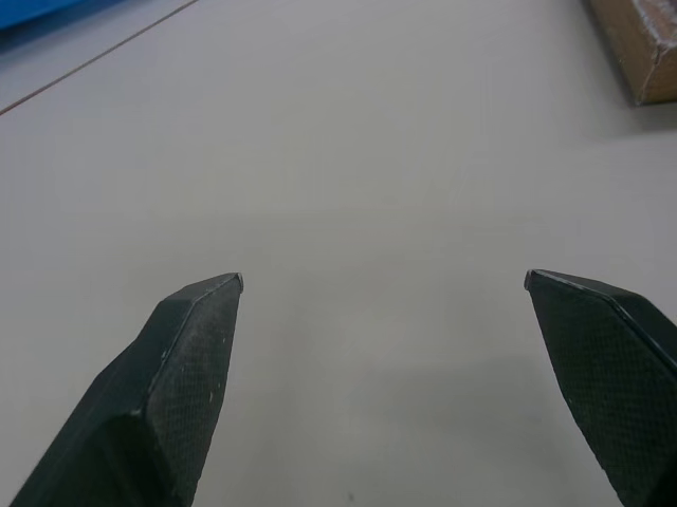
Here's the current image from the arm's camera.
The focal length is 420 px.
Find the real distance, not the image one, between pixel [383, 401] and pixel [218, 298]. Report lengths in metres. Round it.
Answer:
0.05 meters
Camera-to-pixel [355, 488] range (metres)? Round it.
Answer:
0.10 meters
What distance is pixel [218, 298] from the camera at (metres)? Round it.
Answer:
0.08 meters
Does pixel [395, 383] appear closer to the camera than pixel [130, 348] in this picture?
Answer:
nope
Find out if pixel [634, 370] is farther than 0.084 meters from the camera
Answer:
nope
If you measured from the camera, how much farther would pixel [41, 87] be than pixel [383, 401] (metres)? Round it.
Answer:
0.14 meters
